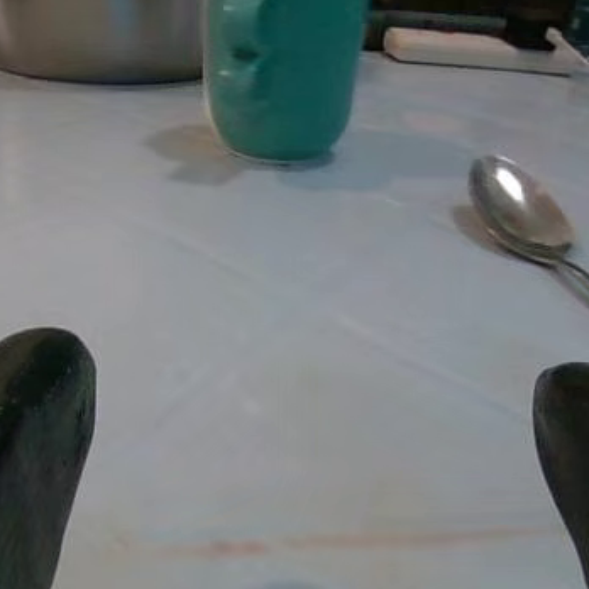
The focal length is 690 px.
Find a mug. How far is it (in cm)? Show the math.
Location: (285, 51)
Edge pixels: (204, 40), (356, 67)
Span in pixels = √((356 - 204)² + (67 - 40)²) = 154 px
Actual span ≈ 7.4 cm
Distance from the camera = focal length · actual span / span in pixels = 690 · 7.4 / 154 = 33.2 cm
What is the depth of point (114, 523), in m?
0.144
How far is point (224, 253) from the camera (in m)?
0.259
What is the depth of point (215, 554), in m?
0.140
